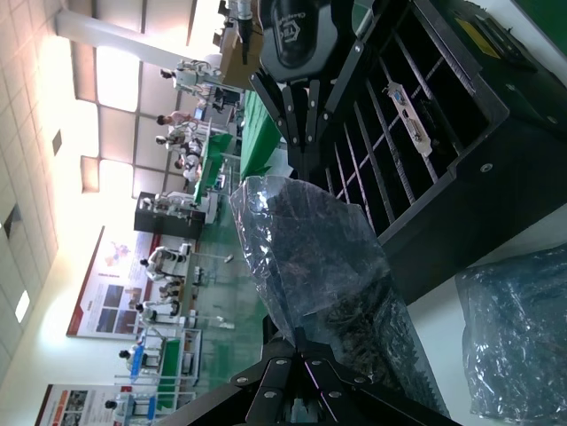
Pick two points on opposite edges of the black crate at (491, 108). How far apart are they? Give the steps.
Physical size ~ 30.4 cm
Edges: (379, 59), (516, 233)
Size in the image = sqrt((516 - 379)**2 + (233 - 59)**2) = 221 px
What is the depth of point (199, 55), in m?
5.930
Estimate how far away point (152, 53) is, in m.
5.697
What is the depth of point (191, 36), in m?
5.995
